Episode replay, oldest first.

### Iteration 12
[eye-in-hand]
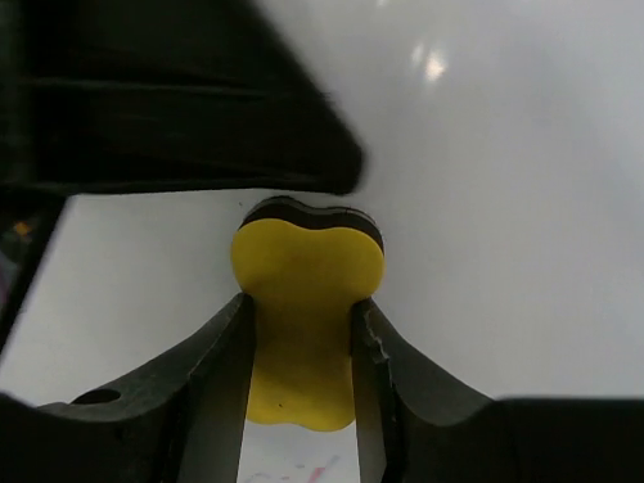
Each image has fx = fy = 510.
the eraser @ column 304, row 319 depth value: 14.0 centimetres
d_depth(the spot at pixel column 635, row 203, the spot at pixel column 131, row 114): 2.7 centimetres

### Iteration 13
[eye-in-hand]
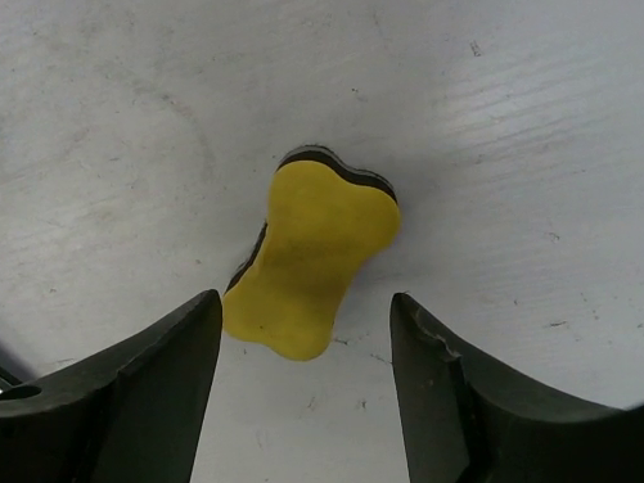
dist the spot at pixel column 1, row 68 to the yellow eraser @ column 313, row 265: 11.6 centimetres
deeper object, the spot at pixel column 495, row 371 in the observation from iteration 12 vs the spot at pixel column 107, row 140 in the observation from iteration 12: The spot at pixel column 495, row 371 in the observation from iteration 12
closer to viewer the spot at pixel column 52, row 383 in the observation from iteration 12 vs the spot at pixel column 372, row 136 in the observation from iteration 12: The spot at pixel column 372, row 136 in the observation from iteration 12
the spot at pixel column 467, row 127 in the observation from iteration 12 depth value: 13.6 centimetres
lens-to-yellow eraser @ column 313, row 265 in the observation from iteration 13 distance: 16.1 centimetres
